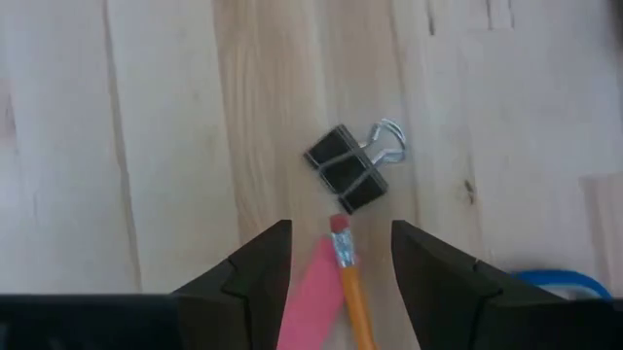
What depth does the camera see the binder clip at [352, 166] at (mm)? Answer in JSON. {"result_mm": 124}
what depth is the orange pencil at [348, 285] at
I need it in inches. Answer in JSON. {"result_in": 5.1}
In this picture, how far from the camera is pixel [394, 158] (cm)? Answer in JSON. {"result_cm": 13.7}
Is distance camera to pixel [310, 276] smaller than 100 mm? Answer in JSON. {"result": false}
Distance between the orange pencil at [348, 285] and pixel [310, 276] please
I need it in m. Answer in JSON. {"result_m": 0.016}
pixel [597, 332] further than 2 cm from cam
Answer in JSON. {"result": true}
